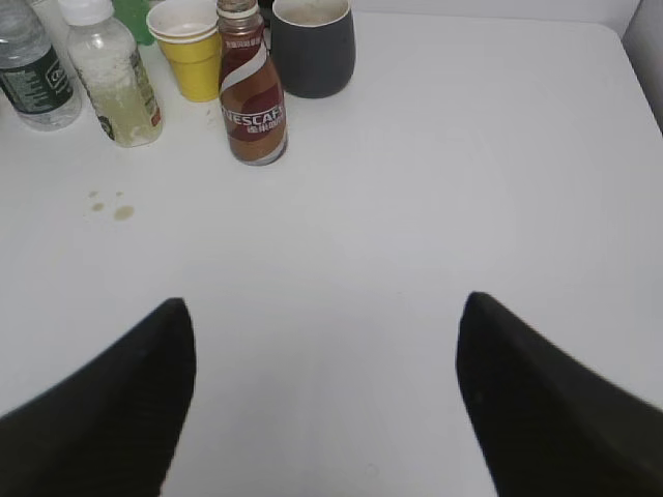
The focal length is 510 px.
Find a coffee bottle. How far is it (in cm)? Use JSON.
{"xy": [251, 98], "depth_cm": 41.8}
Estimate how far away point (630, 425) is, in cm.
6.9
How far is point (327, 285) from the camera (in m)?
0.396
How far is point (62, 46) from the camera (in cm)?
52.0
